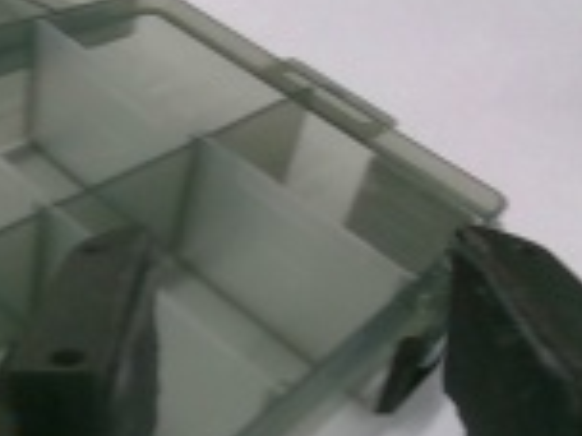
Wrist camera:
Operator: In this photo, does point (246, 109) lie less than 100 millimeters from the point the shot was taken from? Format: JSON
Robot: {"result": false}
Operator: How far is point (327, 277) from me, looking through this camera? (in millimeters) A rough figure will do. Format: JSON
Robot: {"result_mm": 196}
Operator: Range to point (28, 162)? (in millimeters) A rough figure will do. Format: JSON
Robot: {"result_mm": 240}
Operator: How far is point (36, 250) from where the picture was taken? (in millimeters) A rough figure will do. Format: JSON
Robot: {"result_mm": 173}
